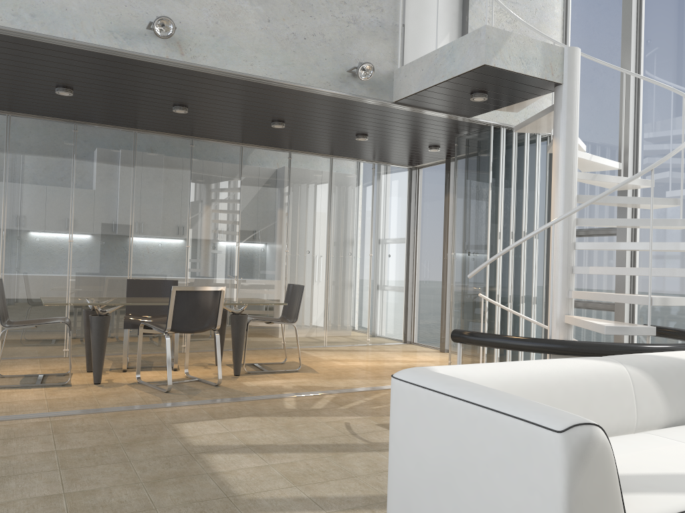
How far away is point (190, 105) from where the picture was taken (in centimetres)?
593

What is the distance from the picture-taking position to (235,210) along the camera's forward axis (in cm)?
772

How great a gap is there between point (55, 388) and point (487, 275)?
4.24 meters

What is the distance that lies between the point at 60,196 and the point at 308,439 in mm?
4510

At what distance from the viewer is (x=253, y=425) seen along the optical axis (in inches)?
164

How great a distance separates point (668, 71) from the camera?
5590 mm

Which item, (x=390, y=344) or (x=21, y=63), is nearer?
(x=21, y=63)

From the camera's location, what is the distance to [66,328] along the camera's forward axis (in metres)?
6.72

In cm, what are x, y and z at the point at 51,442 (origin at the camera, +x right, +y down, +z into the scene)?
(-177, 114, 362)

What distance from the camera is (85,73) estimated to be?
5020 millimetres

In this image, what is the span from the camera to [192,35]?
4.68m

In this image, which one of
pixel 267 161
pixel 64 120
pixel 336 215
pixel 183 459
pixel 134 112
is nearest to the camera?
pixel 183 459

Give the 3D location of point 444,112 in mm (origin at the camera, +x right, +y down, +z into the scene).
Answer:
(1009, -1426, 5867)

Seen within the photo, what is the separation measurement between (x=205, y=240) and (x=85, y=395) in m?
2.97

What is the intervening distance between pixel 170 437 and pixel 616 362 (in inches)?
106

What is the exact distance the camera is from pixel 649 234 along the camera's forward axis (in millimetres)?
5701

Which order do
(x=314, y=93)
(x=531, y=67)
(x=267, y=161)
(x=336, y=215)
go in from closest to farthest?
(x=531, y=67) < (x=314, y=93) < (x=267, y=161) < (x=336, y=215)

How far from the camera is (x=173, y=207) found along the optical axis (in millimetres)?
7310

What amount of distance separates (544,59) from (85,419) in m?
4.42

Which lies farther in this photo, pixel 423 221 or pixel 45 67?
pixel 423 221

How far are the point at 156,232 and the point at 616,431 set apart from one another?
578 cm

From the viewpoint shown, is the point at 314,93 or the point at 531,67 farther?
the point at 314,93

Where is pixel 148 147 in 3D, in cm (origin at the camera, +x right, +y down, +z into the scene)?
(-236, -132, 719)
